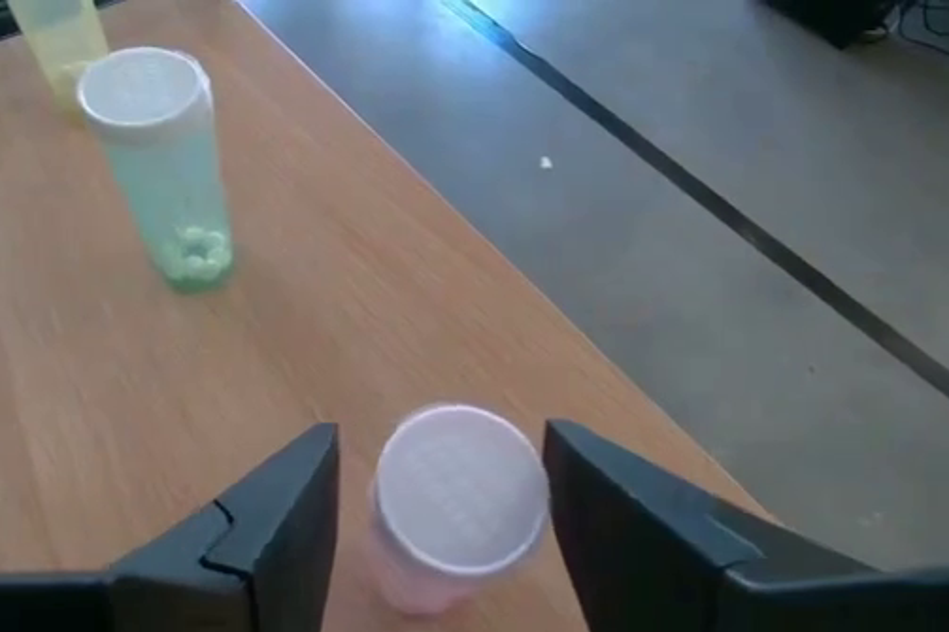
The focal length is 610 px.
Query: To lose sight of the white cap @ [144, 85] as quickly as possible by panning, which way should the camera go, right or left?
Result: right
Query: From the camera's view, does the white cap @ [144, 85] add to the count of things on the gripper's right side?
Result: no
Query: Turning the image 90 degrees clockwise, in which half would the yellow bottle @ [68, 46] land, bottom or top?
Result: top
